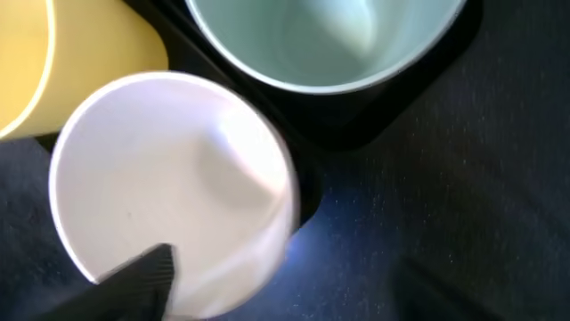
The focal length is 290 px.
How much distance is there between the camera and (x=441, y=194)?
15.4cm

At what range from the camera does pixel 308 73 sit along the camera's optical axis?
0.498 feet

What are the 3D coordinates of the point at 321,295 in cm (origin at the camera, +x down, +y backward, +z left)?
(7.8, -17.2, -2.2)

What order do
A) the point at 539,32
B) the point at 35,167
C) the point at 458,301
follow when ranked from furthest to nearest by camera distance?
the point at 35,167
the point at 539,32
the point at 458,301

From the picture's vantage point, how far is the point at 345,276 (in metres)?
0.169

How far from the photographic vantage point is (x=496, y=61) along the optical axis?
140 millimetres

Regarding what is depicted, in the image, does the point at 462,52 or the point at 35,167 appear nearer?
the point at 462,52

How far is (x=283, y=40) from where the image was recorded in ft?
0.494

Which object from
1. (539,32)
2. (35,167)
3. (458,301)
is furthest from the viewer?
(35,167)

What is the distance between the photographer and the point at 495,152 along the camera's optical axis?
0.147m

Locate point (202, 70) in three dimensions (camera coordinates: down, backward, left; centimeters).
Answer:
(-5.1, -16.2, 4.5)

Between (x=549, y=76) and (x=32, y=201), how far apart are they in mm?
308

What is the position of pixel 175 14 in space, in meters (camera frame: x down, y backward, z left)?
(-0.082, -0.160, 0.059)

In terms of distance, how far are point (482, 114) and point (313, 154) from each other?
0.284 ft

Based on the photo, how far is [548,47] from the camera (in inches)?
5.36

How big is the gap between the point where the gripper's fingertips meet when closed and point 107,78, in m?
0.092

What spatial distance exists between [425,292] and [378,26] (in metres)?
0.122

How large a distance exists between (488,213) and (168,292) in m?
0.158

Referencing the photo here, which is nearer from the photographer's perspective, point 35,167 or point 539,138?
point 539,138

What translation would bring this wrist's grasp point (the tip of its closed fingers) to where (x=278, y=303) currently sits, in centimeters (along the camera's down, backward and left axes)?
(5.0, -7.8, 0.4)

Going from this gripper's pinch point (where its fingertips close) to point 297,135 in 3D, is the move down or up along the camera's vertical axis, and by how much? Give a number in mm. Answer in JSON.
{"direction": "up", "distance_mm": 50}

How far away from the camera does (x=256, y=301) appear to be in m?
0.177

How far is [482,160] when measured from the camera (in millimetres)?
149

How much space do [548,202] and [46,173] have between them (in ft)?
0.964

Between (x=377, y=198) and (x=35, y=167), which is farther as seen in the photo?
(x=35, y=167)

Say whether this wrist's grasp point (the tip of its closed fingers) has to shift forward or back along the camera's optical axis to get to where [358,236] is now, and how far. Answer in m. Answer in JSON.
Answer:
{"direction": "forward", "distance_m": 0.066}

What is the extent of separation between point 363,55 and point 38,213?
228 millimetres
